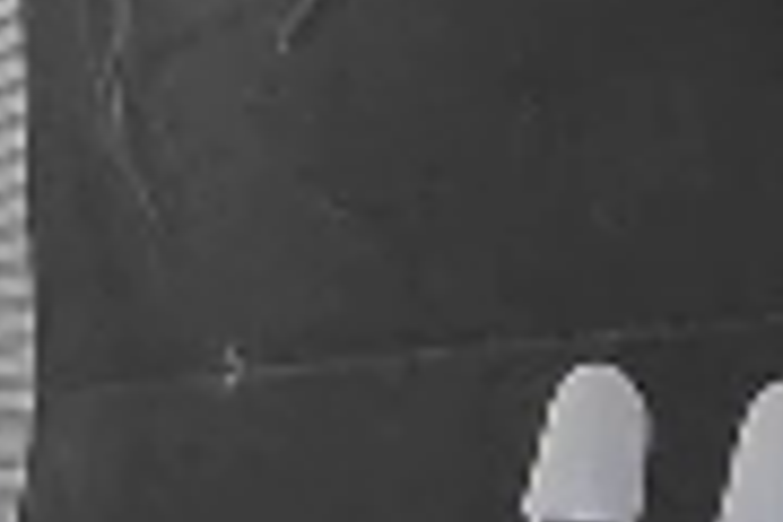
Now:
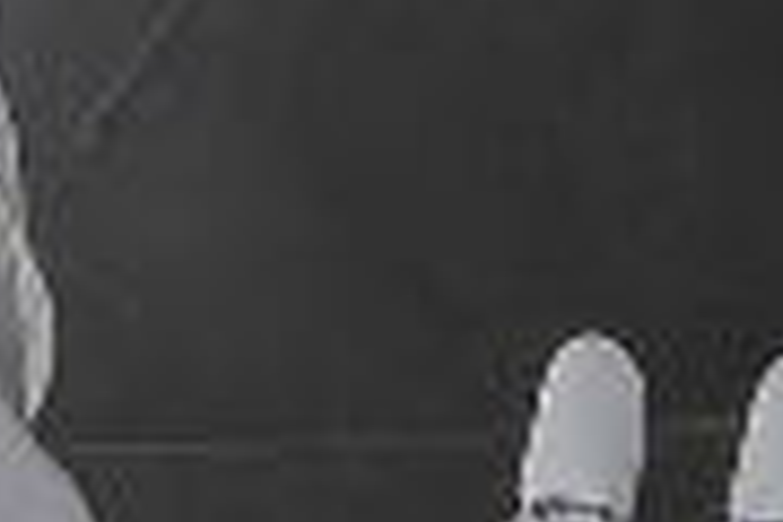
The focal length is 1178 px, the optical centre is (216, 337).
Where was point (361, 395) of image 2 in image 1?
[603, 287]
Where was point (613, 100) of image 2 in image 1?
out of view
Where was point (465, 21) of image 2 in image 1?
out of view
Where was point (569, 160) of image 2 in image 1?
out of view
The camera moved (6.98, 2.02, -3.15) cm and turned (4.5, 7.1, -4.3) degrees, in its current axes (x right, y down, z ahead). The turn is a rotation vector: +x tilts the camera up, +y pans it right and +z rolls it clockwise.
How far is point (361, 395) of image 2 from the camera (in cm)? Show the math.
Match in image 1: (603, 287)
Lens distortion: too large to triangulate
Depth by eye ≈ 93.9 cm
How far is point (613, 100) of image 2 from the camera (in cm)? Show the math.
Match in image 1: out of view, so can't triangulate
Depth by eye ≈ 82.6 cm
